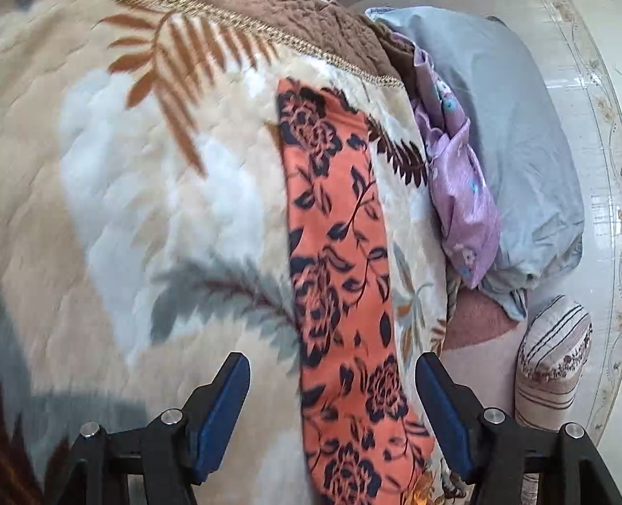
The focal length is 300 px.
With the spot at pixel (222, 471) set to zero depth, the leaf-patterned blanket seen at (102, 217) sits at -2 centimetres.
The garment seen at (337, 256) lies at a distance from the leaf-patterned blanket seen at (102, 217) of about 17 centimetres.
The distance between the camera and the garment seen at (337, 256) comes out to 23 centimetres.
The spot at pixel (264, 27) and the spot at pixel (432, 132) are 29 centimetres apart.
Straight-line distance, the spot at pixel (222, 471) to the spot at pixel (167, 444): 8 centimetres.
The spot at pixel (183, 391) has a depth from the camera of 11 centimetres.
